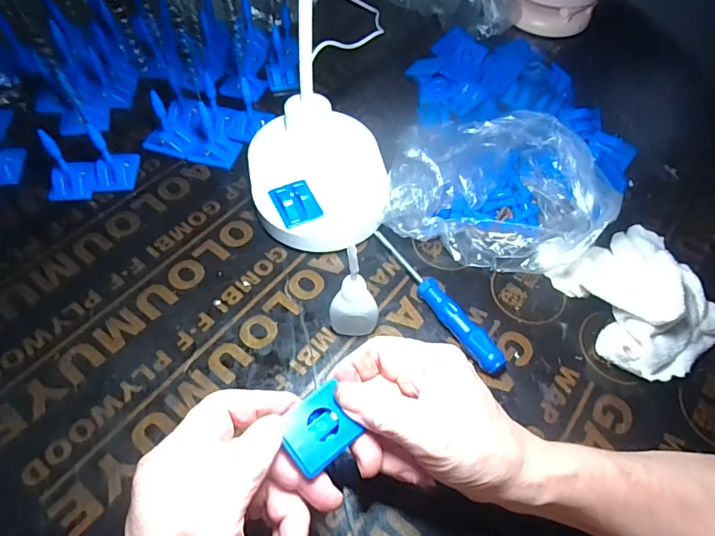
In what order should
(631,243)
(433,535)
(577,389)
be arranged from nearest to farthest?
1. (433,535)
2. (577,389)
3. (631,243)

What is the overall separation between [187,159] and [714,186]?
1.742ft

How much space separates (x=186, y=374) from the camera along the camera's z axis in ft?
1.13

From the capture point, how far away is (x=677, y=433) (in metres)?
0.32

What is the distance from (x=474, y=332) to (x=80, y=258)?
32.7cm

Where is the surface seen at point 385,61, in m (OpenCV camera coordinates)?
(0.035, -0.254, 0.571)

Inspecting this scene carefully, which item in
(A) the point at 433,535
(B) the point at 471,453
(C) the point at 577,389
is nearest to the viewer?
(B) the point at 471,453

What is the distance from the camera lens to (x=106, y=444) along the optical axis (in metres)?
0.32

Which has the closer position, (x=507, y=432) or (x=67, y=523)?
(x=507, y=432)

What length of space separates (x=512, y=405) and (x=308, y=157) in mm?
277

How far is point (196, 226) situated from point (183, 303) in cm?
7.9

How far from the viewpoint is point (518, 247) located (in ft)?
1.31

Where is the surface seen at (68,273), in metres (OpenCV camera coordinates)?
(-0.233, 0.005, 0.394)

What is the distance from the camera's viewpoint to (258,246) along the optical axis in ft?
1.34

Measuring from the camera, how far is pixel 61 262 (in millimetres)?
400

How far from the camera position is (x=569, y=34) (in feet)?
1.94

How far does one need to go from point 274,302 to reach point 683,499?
0.983 feet

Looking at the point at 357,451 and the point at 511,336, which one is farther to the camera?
the point at 511,336

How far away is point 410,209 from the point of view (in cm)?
38.1

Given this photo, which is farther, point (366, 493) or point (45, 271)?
point (45, 271)

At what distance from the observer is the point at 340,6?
0.63m

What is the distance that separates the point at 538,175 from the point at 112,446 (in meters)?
0.41

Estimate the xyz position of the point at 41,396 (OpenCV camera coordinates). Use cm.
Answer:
(-21.8, 8.9, 33.6)
